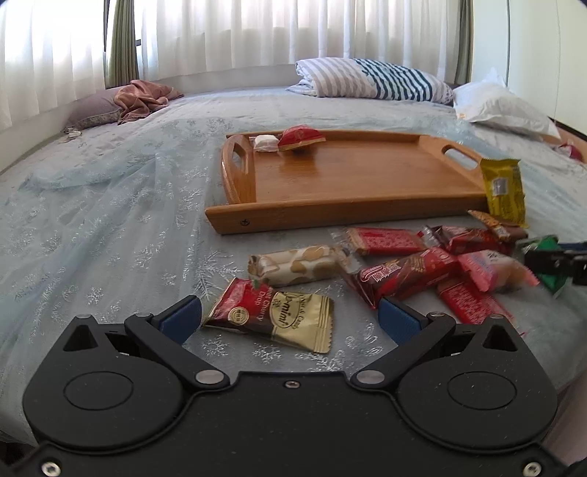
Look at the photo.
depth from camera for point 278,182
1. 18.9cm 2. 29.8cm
2. 29.8cm
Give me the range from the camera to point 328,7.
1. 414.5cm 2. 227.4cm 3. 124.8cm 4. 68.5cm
3. 124.8cm
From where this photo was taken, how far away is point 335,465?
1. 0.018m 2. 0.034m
2. 0.034m
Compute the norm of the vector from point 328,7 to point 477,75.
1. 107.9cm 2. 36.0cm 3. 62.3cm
1. 107.9cm
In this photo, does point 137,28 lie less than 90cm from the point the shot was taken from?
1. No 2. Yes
1. No
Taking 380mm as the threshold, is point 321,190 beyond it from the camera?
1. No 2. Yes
1. No
